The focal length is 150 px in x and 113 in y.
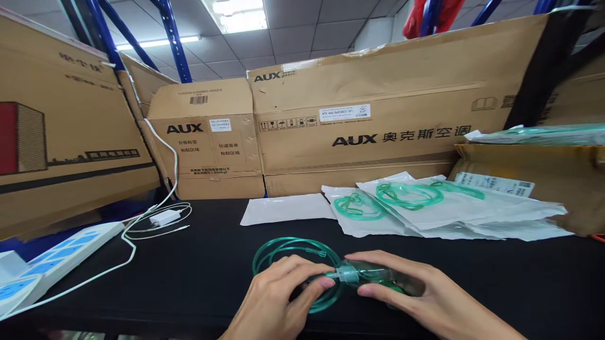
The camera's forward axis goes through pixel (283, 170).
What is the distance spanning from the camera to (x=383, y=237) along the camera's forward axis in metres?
0.31

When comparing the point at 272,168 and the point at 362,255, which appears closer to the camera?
the point at 362,255

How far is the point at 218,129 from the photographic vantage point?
479mm

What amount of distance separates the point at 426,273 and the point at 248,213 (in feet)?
1.16

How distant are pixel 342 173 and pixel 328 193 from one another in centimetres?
10.6

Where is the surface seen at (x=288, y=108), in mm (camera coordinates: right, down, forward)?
(16, -250, 454)

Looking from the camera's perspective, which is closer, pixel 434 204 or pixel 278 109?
pixel 434 204

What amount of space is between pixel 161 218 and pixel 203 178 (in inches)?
7.78

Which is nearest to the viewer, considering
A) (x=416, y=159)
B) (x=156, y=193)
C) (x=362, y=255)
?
(x=362, y=255)

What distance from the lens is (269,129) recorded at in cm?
47.4

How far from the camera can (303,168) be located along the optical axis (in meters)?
0.48

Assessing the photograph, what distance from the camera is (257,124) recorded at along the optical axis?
18.70 inches

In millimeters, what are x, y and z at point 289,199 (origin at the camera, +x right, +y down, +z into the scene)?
(20, 126, 492)

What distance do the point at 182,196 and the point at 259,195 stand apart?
0.984ft

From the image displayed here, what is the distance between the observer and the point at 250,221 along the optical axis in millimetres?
366

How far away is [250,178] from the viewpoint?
535 millimetres

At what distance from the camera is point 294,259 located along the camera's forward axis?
20.3 cm

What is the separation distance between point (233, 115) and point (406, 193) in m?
0.58

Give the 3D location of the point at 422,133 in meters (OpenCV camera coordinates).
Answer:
(0.407, -0.145, 0.435)

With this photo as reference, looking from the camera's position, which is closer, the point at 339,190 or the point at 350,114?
the point at 350,114

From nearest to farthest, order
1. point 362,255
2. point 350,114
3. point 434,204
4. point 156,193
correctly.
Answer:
1. point 362,255
2. point 434,204
3. point 350,114
4. point 156,193

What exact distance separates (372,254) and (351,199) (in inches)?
10.92

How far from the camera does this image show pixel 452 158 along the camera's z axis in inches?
19.06
